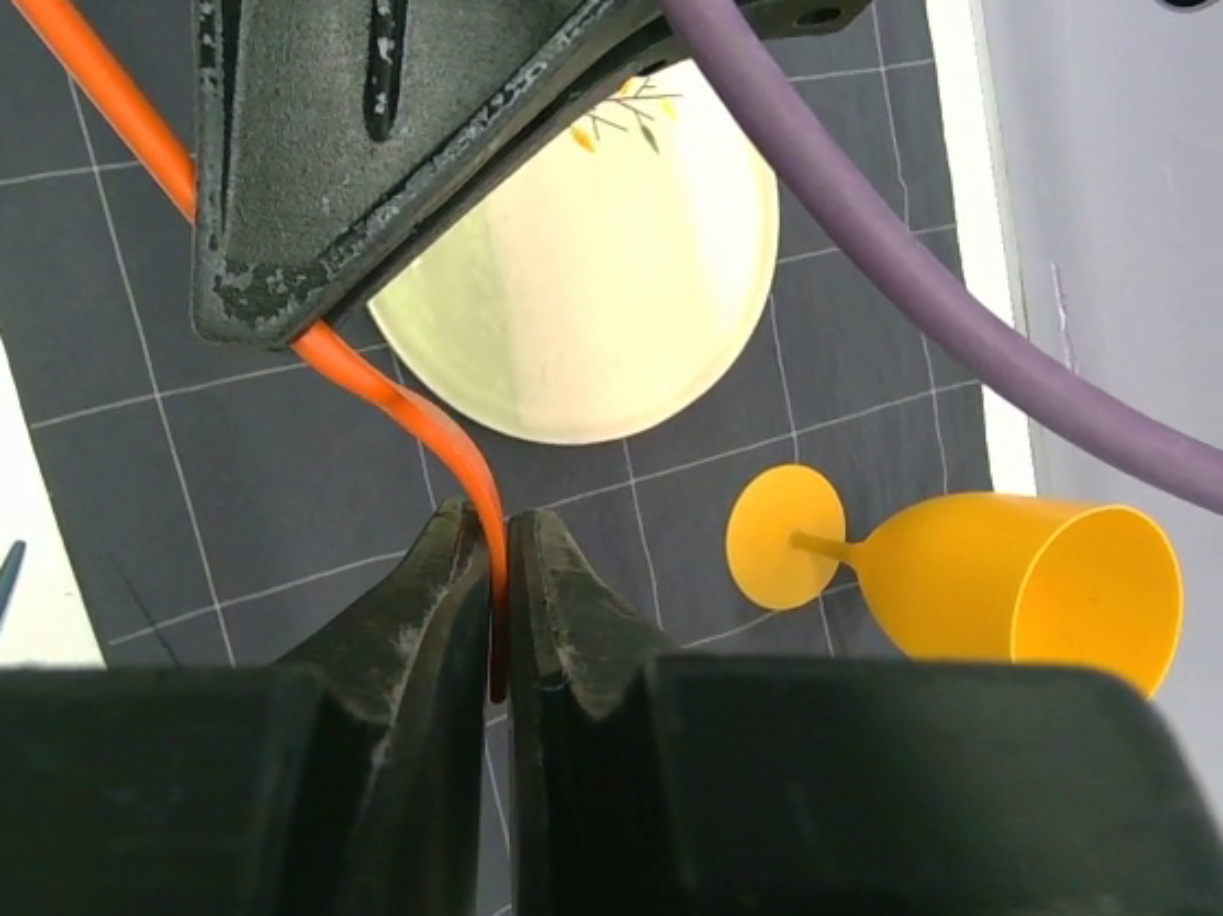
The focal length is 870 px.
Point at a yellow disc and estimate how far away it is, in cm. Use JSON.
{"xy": [787, 501], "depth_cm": 44.0}
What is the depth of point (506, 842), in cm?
39.5
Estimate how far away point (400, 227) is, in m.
0.118
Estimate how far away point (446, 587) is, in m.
0.099
